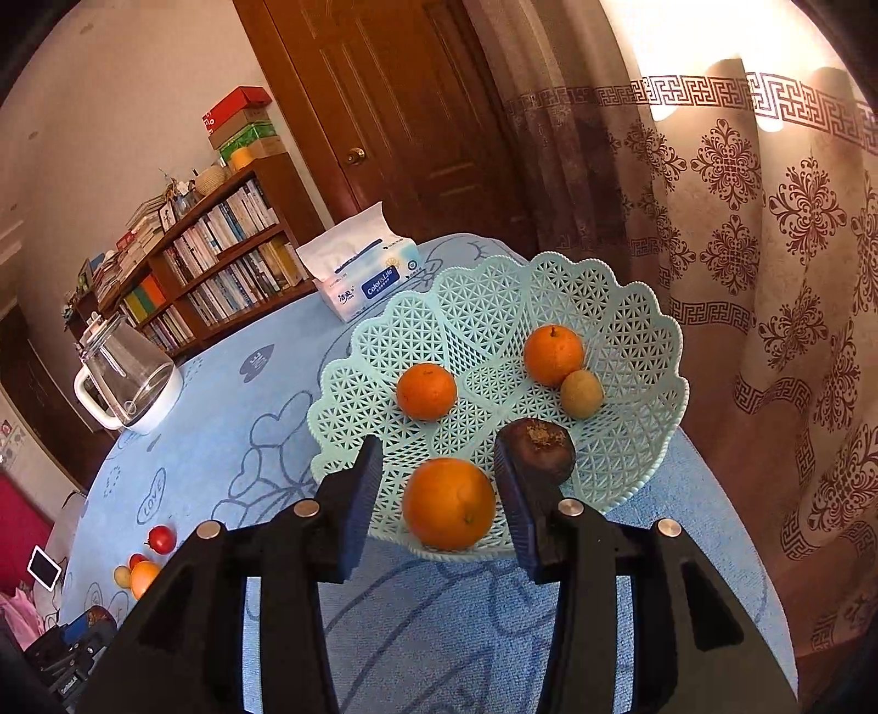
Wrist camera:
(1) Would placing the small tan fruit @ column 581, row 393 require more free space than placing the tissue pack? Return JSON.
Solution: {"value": "no"}
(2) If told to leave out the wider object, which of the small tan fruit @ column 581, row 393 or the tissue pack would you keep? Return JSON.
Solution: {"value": "the small tan fruit"}
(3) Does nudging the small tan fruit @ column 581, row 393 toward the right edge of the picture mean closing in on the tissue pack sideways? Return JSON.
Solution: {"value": "no"}
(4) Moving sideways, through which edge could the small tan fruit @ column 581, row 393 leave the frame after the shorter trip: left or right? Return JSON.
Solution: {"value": "right"}
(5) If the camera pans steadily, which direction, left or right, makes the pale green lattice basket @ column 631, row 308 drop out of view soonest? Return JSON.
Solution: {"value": "left"}
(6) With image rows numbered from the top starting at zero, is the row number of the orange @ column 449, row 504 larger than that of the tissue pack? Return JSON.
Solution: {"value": "yes"}
